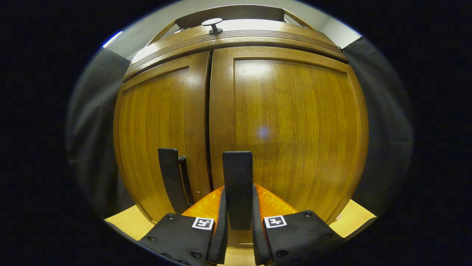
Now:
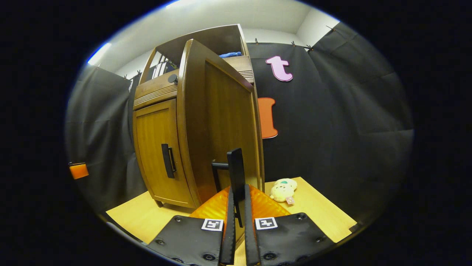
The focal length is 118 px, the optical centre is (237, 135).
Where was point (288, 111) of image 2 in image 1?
hidden
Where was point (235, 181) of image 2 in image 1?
on the gripper
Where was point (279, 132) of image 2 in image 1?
hidden
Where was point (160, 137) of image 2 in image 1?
[158, 133]
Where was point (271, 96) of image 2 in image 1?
hidden
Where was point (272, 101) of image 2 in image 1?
hidden
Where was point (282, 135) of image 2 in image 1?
hidden
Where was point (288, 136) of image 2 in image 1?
hidden
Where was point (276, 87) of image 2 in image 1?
hidden
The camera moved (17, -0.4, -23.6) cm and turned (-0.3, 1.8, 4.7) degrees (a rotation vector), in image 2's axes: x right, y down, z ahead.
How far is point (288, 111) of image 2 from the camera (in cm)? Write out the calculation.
In image 1: hidden, so can't triangulate
Estimated depth ≈ 81.8 cm
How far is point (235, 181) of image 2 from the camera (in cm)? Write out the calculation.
In image 1: it moves with the camera, so can't triangulate
Estimated depth ≈ 12.1 cm
